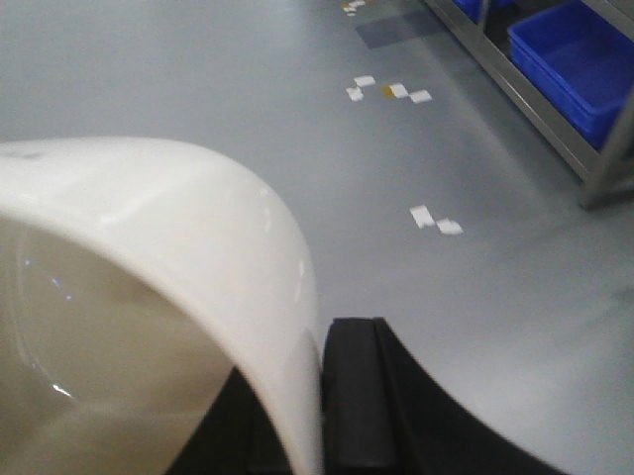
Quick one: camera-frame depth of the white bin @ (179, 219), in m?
Around 0.098 m.
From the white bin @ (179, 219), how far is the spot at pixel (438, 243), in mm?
Around 1274 mm.
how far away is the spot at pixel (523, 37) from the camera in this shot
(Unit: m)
Around 1.521 m.
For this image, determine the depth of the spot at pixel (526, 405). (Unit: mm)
Around 1050 mm.
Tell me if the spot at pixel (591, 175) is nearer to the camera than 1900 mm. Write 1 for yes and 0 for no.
1
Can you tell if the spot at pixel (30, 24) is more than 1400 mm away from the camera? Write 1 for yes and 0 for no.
1
